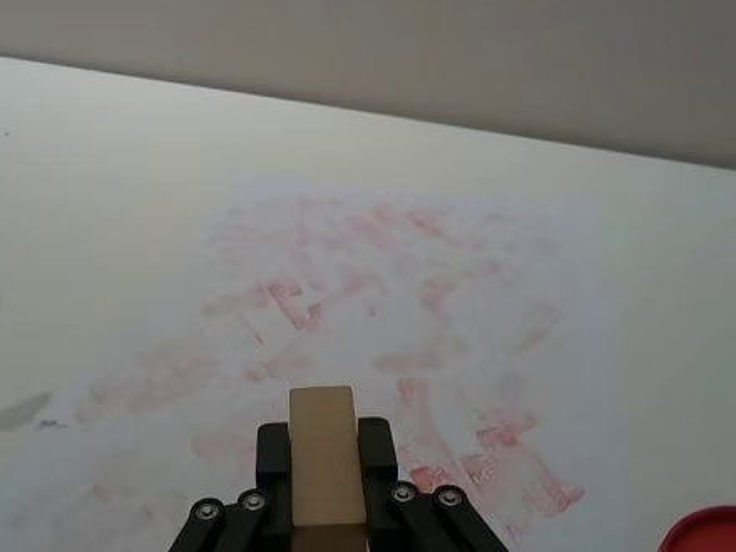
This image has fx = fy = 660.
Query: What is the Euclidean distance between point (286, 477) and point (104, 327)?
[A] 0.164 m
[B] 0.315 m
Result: A
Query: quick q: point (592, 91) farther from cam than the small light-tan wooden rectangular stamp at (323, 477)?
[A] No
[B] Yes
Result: B
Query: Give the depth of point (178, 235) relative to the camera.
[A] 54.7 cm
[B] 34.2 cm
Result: B
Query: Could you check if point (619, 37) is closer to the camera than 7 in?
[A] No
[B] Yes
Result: A
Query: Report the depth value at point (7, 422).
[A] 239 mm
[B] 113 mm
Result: A
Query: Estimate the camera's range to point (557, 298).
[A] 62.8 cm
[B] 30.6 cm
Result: B
